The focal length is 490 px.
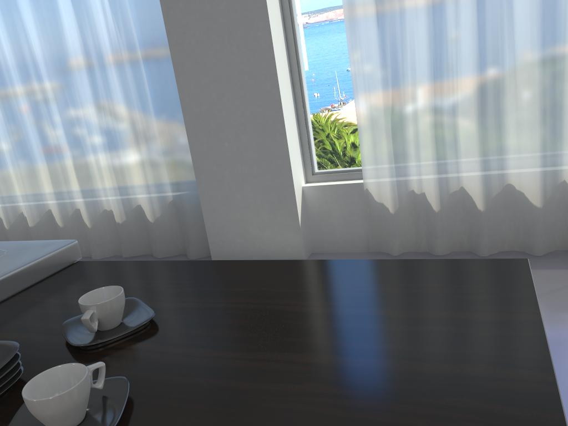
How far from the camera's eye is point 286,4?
3212 mm

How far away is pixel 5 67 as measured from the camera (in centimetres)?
401

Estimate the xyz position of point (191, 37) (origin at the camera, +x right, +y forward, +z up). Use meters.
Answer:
(-0.61, 3.25, 1.16)

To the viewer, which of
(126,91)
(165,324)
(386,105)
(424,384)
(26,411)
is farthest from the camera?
(126,91)

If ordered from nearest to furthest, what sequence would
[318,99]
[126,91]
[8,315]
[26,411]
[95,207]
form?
[26,411] → [8,315] → [318,99] → [126,91] → [95,207]

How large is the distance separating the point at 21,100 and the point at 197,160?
66.1 inches

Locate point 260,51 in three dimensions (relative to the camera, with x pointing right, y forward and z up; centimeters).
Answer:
(-15, 311, 102)

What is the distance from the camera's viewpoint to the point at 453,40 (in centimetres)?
280

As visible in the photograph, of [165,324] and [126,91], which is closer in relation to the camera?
[165,324]

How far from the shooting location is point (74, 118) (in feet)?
12.7

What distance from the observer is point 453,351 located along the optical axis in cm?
66

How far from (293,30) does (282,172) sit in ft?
3.09

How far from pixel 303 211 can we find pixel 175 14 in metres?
1.56

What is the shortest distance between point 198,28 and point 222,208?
48.3 inches

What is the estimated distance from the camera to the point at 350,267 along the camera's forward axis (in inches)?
39.4

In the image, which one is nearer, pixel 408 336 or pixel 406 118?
pixel 408 336

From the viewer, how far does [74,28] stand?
11.8 ft

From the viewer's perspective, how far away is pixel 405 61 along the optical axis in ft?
9.57

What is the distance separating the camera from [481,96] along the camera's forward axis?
278 cm

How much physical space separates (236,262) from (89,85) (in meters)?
3.10

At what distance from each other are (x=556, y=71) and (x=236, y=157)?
199 centimetres

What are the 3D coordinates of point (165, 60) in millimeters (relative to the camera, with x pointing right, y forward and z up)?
(-833, 3443, 1066)

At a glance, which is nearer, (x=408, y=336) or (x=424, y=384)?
(x=424, y=384)
